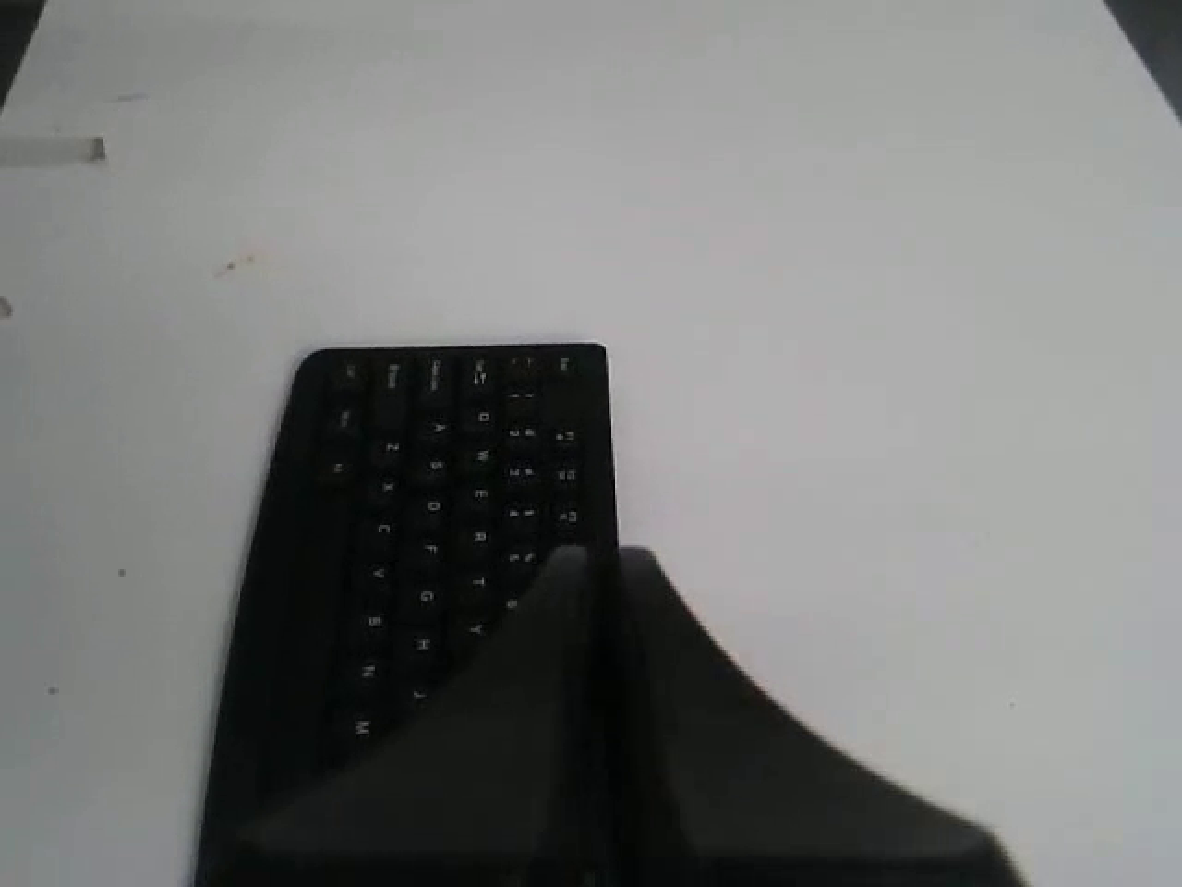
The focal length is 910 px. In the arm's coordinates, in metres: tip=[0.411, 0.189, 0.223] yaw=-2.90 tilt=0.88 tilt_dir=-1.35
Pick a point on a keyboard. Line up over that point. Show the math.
Keyboard: pixel (433, 470)
Spot straight below the gripper: (561, 838)
Offset right in the picture ≈ -0.057 m
Offset up in the picture ≈ 0.136 m
Picture right, in the arm's axes = (cos(yaw), sin(yaw)) = (cos(-2.90), sin(-2.90)) = (-0.971, -0.239)
Picture up, in the arm's axes = (-sin(yaw), cos(yaw)) = (0.239, -0.971)
Move = offset right × picture right + offset up × picture up = -0.057 × (-0.971, -0.239) + 0.136 × (0.239, -0.971) = (0.088, -0.118) m
Target = tip + move = (0.411, 0.189) + (0.088, -0.118) = (0.499, 0.071) m
Distance to move = √(0.088² + (-0.118)²) = 0.147 m
Lined up before moving (within 0.02 m)? 0.147 ≥ 0.02, so no
